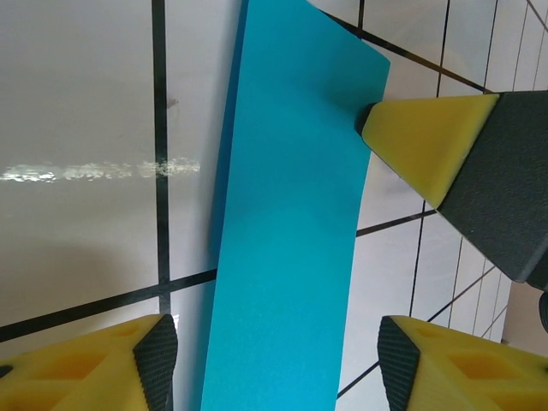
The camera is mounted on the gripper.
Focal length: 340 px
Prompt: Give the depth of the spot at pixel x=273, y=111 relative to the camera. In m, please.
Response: 0.126 meters from the camera.

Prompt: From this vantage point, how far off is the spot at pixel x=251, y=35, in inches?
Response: 4.5 inches, roughly.

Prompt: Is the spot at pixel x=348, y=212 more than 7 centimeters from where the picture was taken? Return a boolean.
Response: true

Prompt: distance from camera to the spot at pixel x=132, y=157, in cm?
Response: That's 9.6 centimeters.

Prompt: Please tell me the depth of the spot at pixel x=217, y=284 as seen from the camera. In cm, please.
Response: Approximately 12.1 centimeters.

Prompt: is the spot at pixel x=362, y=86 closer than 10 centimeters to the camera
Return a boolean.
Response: false

